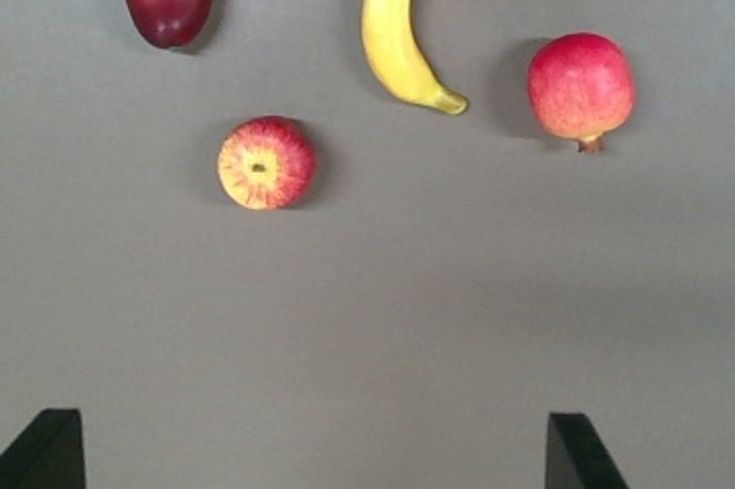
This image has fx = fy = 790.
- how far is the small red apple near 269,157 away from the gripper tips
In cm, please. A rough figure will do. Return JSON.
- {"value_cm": 41}
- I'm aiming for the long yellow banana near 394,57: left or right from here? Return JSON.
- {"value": "right"}
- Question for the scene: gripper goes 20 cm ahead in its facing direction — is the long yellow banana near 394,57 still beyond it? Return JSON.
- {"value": true}
